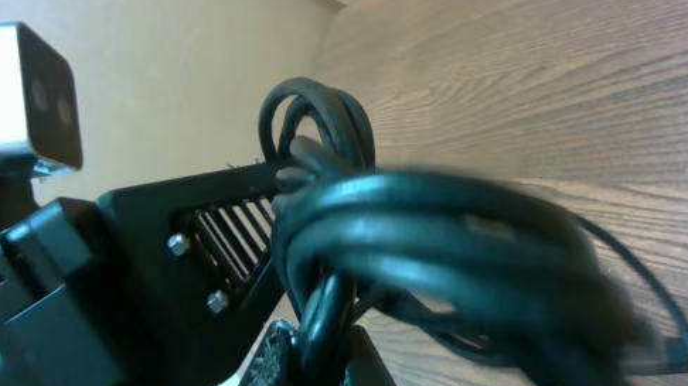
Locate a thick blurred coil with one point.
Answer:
(453, 232)

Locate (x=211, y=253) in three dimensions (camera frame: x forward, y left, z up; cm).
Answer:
(14.5, 4.2, -1.9)

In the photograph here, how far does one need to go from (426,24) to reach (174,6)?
52.6cm

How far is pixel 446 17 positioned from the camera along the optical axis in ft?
2.107

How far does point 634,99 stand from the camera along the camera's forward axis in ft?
1.212

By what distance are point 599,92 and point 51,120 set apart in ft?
1.346

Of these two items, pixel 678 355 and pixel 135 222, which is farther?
pixel 678 355

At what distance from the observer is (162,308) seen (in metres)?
0.131

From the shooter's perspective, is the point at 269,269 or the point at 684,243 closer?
the point at 269,269

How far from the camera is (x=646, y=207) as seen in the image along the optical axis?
33.8cm

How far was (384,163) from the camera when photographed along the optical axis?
66.4 centimetres

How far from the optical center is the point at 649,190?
1.117 ft

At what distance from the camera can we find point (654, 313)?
12.36 inches

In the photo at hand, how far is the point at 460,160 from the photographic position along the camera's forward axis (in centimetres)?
52.7

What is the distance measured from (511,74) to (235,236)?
43.4cm

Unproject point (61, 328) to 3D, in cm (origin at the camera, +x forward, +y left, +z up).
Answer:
(10.4, 6.5, -3.1)

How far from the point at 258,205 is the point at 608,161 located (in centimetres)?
32.9

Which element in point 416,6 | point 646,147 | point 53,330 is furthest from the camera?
point 416,6
